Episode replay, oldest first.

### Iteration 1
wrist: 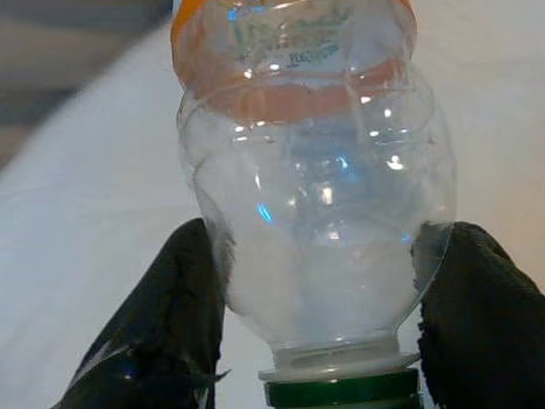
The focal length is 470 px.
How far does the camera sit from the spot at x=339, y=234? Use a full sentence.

The distance between the camera and the spot at x=339, y=234 comes out to 0.085 metres.

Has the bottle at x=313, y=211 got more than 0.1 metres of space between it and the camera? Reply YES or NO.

NO

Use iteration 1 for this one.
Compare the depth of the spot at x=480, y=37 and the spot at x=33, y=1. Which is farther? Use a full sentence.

For the spot at x=480, y=37 versus the spot at x=33, y=1, the deeper object is the spot at x=33, y=1.


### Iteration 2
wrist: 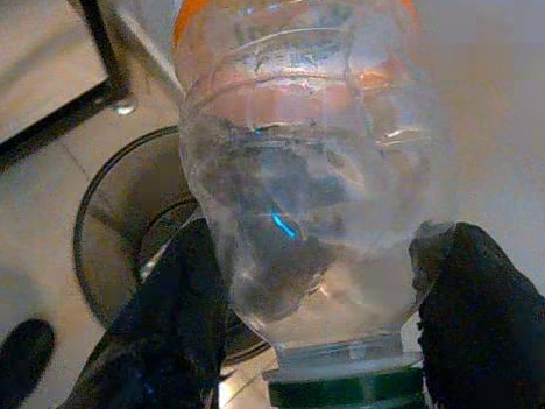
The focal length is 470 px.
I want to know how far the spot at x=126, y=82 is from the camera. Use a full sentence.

The spot at x=126, y=82 has a depth from the camera of 0.740 metres.

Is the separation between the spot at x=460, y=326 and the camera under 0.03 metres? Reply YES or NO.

NO

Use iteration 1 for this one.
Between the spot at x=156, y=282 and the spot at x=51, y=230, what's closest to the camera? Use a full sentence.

Weighing the spot at x=156, y=282 against the spot at x=51, y=230 for camera distance, the nearer is the spot at x=156, y=282.

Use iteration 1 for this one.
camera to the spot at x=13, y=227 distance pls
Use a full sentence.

Along the camera's viewing axis, the spot at x=13, y=227 is 0.260 metres out.

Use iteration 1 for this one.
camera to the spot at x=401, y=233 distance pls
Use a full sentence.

The spot at x=401, y=233 sits 0.085 metres from the camera.

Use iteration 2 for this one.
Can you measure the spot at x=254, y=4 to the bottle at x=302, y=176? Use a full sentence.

The actual distance between the spot at x=254, y=4 and the bottle at x=302, y=176 is close to 0.036 metres.

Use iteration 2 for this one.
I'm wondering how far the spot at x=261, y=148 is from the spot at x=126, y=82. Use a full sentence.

Between the spot at x=126, y=82 and the spot at x=261, y=148, the distance is 0.719 metres.

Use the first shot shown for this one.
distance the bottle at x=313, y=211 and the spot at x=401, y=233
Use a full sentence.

A straight line from the bottle at x=313, y=211 to the spot at x=401, y=233 would be 0.016 metres long.

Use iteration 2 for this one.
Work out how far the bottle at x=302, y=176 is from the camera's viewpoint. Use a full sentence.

The depth of the bottle at x=302, y=176 is 0.078 metres.

